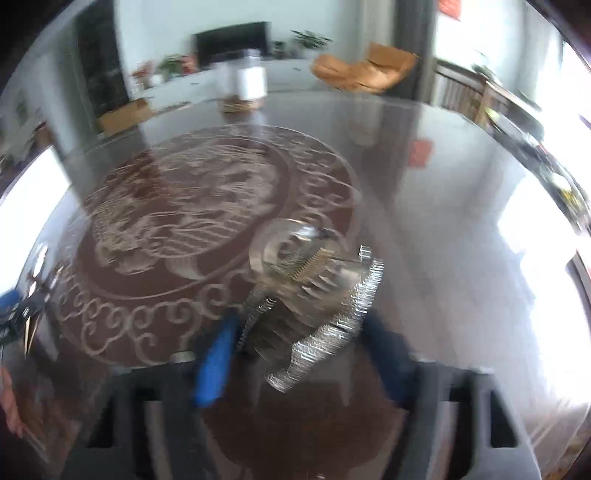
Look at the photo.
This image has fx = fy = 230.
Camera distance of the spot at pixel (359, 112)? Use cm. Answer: 33.4
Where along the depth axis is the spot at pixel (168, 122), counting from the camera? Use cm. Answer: 35.4
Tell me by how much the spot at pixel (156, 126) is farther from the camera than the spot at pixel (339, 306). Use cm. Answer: 24.3
